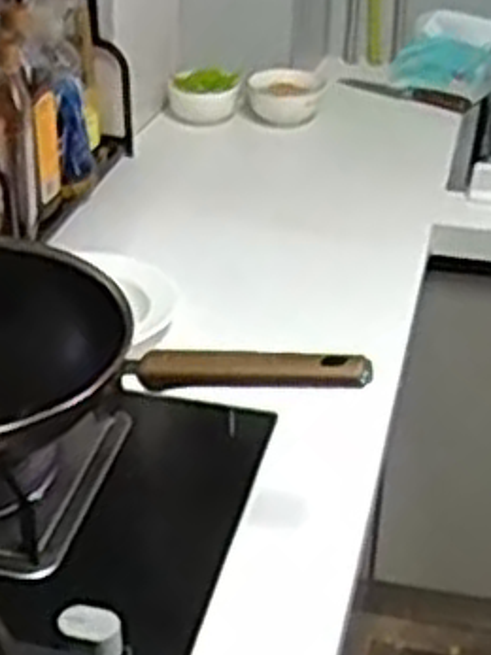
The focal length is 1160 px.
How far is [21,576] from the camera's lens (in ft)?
2.916

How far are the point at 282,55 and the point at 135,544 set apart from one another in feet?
3.038

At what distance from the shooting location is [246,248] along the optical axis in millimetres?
1450

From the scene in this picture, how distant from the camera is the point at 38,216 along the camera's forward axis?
4.449ft

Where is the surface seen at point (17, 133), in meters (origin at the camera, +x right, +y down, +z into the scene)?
(-0.252, -0.215, 1.277)

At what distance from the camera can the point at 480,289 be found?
152.1 cm

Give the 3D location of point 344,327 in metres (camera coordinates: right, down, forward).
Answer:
(0.104, 0.000, 1.226)

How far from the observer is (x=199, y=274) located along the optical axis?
4.629ft

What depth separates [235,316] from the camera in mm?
1319

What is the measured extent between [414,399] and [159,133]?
0.526 meters

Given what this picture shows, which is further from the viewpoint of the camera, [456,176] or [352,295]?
[456,176]

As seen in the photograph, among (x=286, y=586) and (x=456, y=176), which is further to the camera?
(x=456, y=176)

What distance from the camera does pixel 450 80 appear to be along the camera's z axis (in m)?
1.746

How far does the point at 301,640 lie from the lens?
0.909 m

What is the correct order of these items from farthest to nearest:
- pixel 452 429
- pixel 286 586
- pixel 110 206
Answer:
1. pixel 452 429
2. pixel 110 206
3. pixel 286 586

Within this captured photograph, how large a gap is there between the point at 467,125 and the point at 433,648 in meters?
0.811

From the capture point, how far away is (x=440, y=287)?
5.043 ft

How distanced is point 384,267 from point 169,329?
0.284 meters

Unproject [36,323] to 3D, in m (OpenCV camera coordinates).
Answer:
(-0.183, -0.003, 1.011)

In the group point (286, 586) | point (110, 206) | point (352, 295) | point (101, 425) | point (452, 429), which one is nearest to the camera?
point (286, 586)

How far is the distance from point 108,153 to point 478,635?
0.950 m

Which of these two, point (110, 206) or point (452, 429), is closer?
point (110, 206)

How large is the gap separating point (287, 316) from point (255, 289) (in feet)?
0.268
